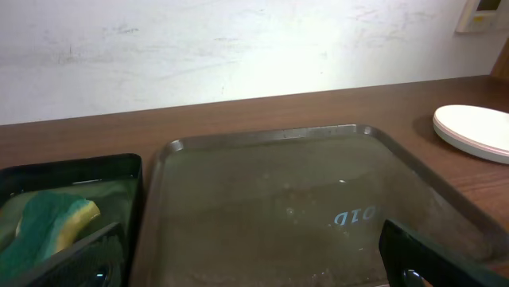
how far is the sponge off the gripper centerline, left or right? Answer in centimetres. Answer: 21.8 cm left
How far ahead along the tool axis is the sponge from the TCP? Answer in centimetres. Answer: 15.1 cm
